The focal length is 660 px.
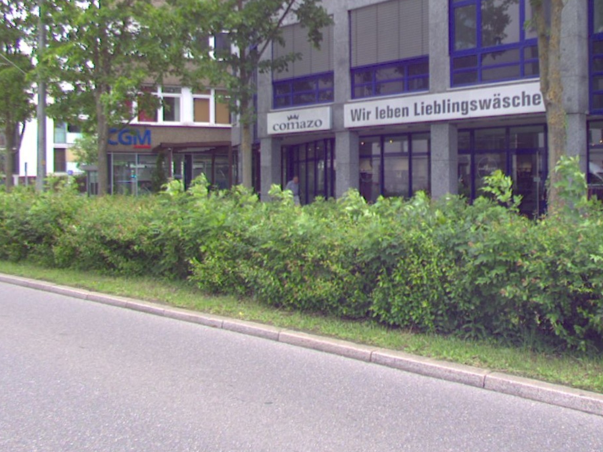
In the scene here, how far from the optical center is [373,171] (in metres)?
27.6

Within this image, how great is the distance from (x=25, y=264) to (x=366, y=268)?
8.50 m

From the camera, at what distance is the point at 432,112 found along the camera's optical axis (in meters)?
17.5

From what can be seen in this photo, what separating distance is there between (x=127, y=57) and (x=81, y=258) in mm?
17267

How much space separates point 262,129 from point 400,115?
6407 mm

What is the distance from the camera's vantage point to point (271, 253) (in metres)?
8.14

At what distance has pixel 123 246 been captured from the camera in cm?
1039

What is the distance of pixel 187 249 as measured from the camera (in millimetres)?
9349

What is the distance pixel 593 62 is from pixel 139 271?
1144 cm

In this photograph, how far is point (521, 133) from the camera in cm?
1904

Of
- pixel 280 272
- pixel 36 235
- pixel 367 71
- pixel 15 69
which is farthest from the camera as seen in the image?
pixel 15 69

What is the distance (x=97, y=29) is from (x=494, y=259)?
19354 millimetres

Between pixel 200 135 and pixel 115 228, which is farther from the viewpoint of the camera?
pixel 200 135

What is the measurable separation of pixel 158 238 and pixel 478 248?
5.13 meters

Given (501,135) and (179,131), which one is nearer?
(501,135)

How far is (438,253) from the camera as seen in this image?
19.8ft

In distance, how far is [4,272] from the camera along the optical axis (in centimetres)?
1249

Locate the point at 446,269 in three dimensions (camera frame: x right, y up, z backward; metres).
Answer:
(1.37, -0.39, -6.06)

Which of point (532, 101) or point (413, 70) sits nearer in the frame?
point (532, 101)

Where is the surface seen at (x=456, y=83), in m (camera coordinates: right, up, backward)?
(4.21, 3.76, -17.29)

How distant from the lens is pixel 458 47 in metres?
18.1

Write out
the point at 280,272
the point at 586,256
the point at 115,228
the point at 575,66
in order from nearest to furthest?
1. the point at 586,256
2. the point at 280,272
3. the point at 115,228
4. the point at 575,66

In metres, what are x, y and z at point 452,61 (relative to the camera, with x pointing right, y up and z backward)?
(4.13, 4.37, -17.34)
